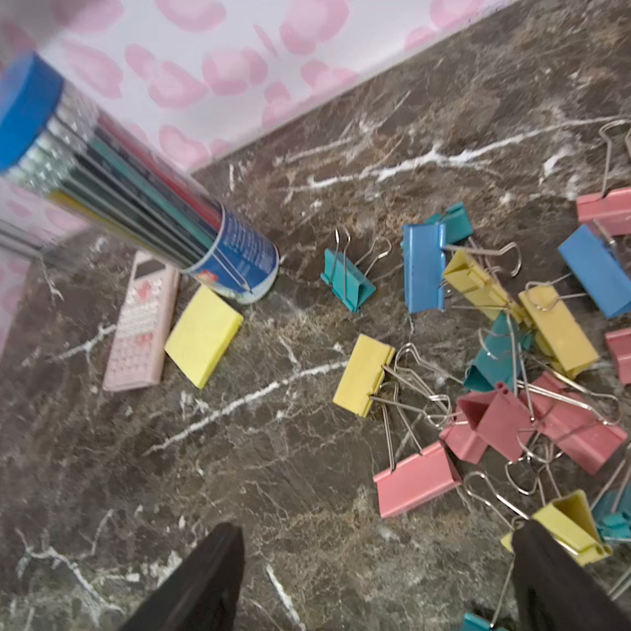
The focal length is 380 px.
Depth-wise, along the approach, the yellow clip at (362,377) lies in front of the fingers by 16.5 centimeters.
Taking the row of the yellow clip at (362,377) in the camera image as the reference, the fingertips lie below it.
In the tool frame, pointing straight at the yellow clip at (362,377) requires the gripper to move down.
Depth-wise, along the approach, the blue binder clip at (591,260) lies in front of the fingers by 15.0 centimeters.
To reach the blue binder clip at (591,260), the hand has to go right.
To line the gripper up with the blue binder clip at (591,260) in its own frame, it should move 12.5 centimeters to the right and 2.3 centimeters up.
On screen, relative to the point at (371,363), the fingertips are lower.
